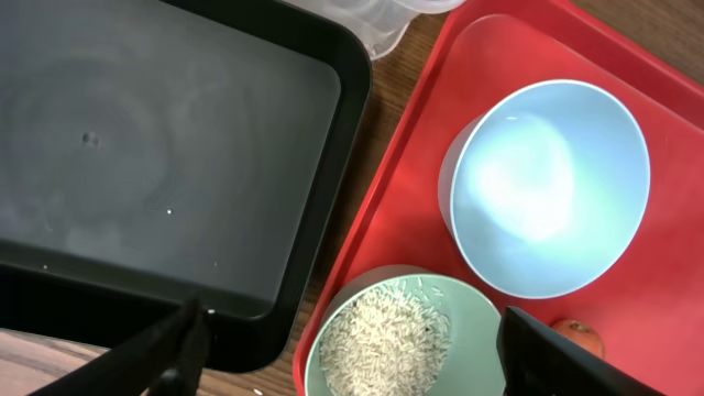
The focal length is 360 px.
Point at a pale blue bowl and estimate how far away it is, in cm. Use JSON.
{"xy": [546, 171], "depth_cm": 24.0}
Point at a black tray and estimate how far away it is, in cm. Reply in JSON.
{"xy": [182, 103], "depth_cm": 20.2}
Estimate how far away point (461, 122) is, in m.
0.227
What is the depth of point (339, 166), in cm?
18.9
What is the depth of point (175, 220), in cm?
21.2
